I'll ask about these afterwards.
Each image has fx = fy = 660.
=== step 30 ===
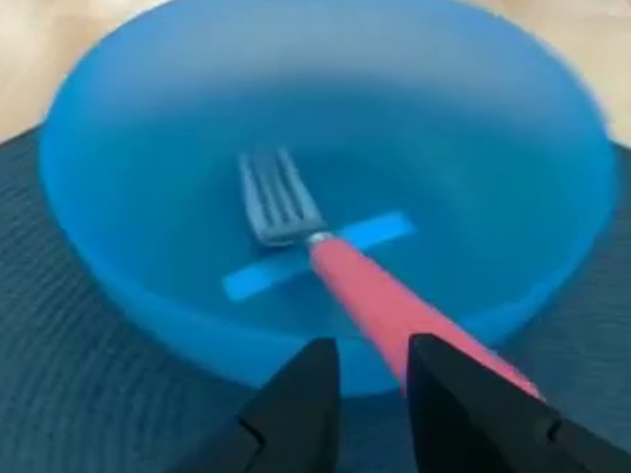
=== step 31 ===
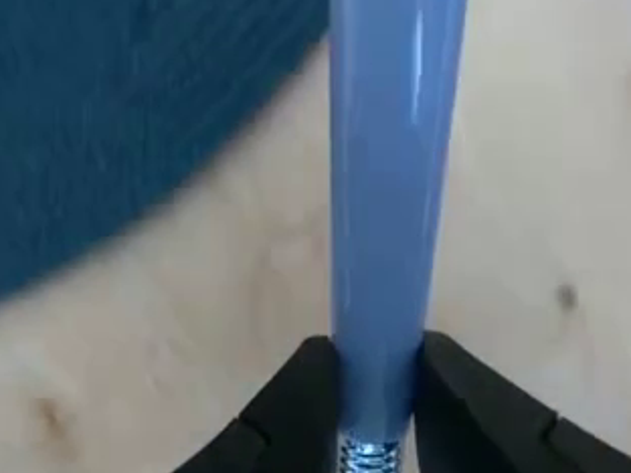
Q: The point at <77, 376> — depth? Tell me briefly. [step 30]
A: Roughly 21 centimetres from the viewpoint.
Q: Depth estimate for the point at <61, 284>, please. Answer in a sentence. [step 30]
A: I'd estimate 24 centimetres.
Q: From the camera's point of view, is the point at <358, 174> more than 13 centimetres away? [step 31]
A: no
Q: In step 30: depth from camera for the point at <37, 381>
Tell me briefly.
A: Depth: 21 centimetres.
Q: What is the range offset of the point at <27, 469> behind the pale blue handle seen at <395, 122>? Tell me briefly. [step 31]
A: Approximately 8 centimetres.
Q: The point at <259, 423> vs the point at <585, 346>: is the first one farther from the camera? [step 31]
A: no
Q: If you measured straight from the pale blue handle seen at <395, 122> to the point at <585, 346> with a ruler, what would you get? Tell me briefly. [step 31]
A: Close to 11 centimetres.
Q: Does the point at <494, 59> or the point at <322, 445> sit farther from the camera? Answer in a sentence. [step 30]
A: The point at <494, 59> is more distant.
